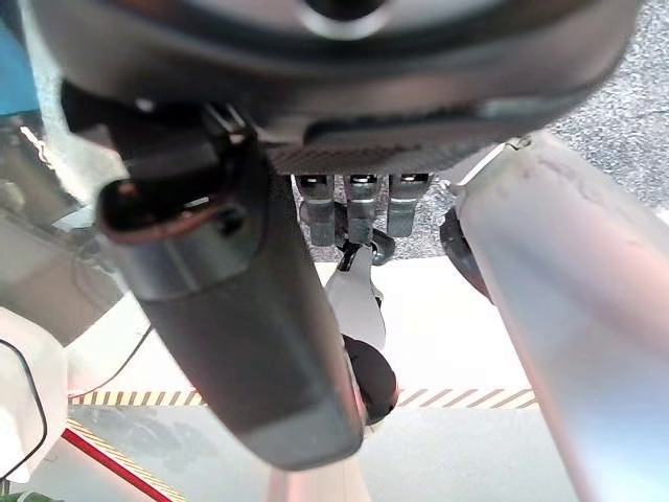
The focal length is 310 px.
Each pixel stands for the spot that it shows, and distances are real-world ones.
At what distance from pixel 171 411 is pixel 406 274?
991mm

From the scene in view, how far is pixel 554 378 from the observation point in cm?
11.9

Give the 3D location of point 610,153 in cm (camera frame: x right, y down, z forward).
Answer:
(55.4, -21.8, 62.7)

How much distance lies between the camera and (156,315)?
0.058 m

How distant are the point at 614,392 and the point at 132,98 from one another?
15.4 cm

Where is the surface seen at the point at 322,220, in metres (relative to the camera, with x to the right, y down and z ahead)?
(-0.006, -0.021, 0.158)

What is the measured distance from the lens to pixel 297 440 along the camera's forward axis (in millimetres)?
73

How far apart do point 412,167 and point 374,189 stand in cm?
6.0

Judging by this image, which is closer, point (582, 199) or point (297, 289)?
point (297, 289)

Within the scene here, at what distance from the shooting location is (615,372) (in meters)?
0.107

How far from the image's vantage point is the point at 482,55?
0.044 meters

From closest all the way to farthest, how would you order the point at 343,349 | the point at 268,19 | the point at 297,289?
the point at 268,19 → the point at 297,289 → the point at 343,349

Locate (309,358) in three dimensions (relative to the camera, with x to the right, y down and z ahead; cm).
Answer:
(-0.5, 2.1, 6.9)

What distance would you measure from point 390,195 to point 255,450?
0.370ft

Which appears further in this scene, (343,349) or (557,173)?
(557,173)

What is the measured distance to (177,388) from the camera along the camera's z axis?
1.077m

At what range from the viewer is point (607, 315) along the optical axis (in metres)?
0.116

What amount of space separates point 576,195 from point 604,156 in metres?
0.678

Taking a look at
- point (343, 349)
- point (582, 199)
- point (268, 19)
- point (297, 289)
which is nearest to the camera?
point (268, 19)

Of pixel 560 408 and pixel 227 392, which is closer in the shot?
pixel 227 392

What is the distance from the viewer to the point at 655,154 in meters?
0.620

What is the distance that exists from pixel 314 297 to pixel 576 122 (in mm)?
760

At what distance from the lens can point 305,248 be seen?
7.4 centimetres
